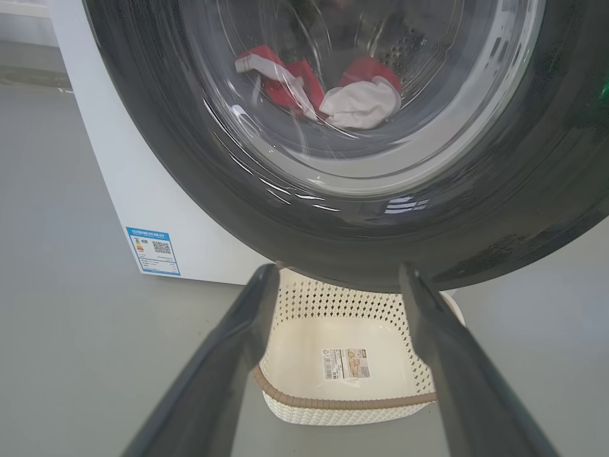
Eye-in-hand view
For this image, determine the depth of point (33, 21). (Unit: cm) 98.0 centimeters
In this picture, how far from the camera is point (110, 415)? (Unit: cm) 45.5 centimeters
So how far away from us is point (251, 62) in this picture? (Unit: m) 0.390 meters
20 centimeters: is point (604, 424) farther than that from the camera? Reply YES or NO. YES
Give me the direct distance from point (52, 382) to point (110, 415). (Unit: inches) 4.3 inches
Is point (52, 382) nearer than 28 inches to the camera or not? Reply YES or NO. YES
